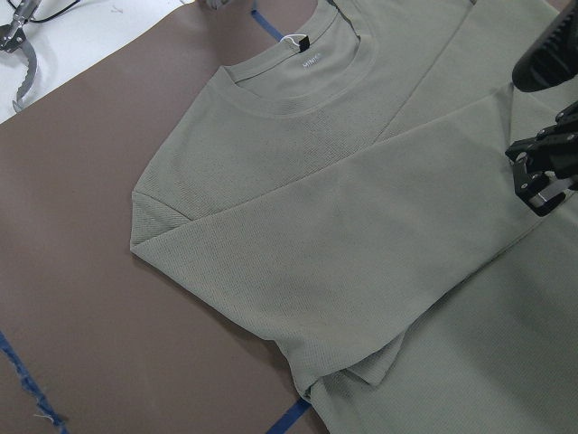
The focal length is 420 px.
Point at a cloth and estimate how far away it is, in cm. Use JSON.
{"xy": [328, 190], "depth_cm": 40.8}
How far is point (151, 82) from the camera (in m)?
0.454
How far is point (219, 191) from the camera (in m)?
0.407
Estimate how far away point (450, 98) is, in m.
0.452
